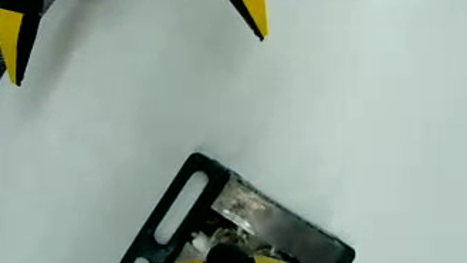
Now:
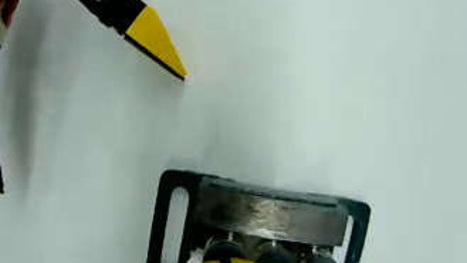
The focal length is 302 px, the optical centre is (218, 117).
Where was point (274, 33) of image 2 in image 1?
[336, 65]
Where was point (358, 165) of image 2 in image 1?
[360, 212]
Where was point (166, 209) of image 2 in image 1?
[180, 188]
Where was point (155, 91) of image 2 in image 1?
[209, 70]
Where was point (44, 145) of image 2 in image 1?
[79, 75]
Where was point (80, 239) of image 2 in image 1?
[77, 178]
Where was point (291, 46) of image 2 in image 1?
[346, 83]
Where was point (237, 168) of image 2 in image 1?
[257, 171]
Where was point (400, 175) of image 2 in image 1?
[391, 235]
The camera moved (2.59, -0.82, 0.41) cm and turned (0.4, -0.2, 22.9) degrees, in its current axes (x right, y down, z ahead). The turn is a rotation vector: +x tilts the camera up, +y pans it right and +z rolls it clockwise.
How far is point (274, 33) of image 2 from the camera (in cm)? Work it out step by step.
In image 1: (336, 65)
Lens distortion: too large to triangulate
Depth by eye ≈ 20.1 cm
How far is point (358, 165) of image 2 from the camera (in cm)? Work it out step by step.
In image 1: (360, 212)
Lens distortion: too large to triangulate
Depth by eye ≈ 18.2 cm
